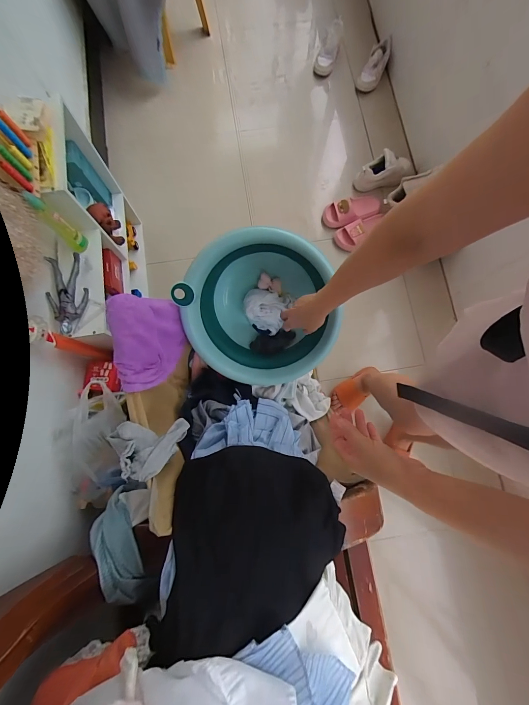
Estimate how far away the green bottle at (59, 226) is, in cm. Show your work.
Edge pixels: (26, 192), (85, 250)
Actual size: about 21.0 cm
Size in the image = sqrt((85 - 26)^2 + (250 - 192)^2) = 83 px
Focal length: about 300 px
Depth = focal length * actual size / size in the image = 300 * 21.0 / 83 = 75.9 cm
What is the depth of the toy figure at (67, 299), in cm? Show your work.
Edge pixels: (56, 254), (75, 331)
Actual size: about 21.8 cm
Size in the image = sqrt((75 - 56)^2 + (331 - 254)^2) = 79 px
Depth = focal length * actual size / size in the image = 300 * 21.8 / 79 = 82.8 cm
